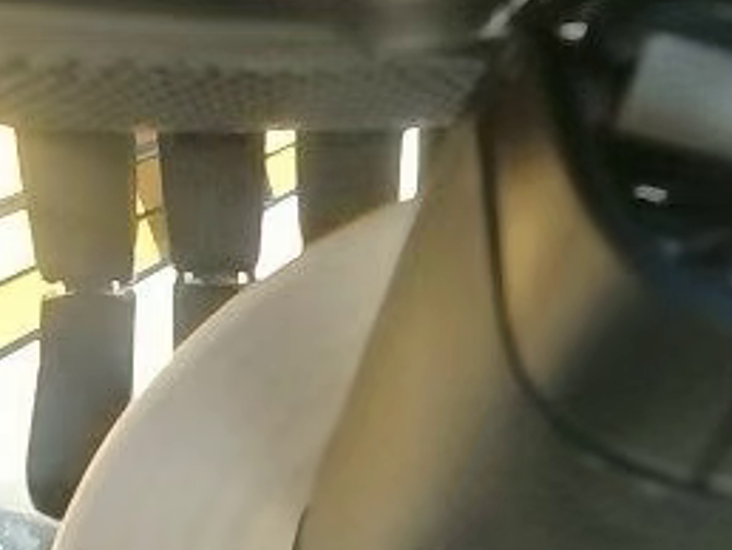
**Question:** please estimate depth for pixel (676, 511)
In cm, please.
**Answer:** 6.2

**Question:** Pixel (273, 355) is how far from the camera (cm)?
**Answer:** 12.1

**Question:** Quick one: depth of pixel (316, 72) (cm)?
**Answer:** 7.0

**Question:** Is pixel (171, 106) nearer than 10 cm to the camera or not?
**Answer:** Yep.

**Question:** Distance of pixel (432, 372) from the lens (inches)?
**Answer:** 2.8

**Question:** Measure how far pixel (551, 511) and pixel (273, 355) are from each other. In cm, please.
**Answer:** 6.3

